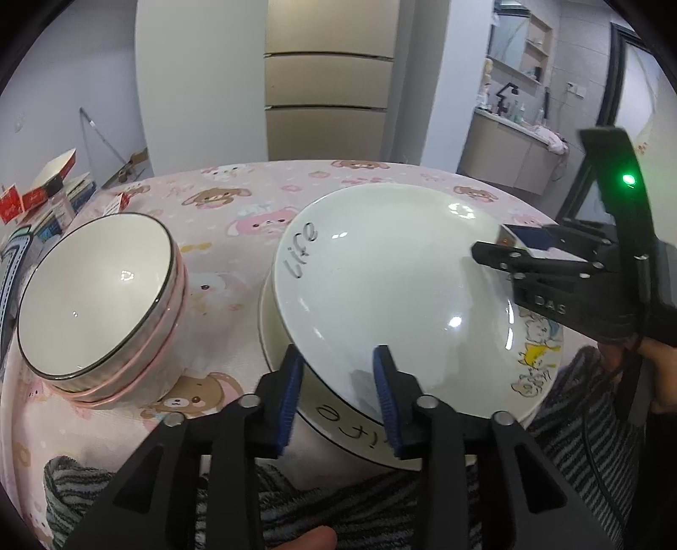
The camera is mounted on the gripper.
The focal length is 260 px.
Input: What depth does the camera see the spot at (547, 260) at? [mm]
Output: 122 mm
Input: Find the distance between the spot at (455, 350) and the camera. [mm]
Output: 162 mm
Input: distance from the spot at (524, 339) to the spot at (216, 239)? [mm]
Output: 291 mm
